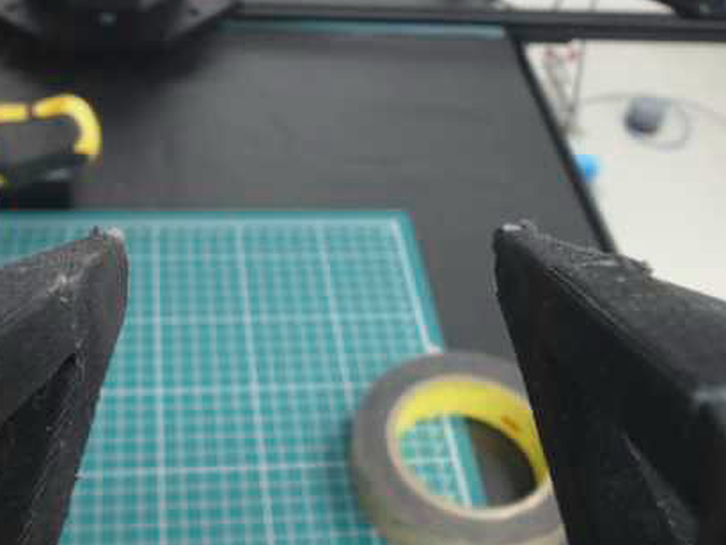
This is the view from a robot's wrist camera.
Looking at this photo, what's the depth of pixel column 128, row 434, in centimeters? 57.1
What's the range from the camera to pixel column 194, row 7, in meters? 0.810
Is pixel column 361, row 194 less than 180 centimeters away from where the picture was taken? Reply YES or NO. YES
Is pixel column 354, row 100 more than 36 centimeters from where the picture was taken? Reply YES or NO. YES
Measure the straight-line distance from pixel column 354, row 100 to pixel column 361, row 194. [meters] 0.101
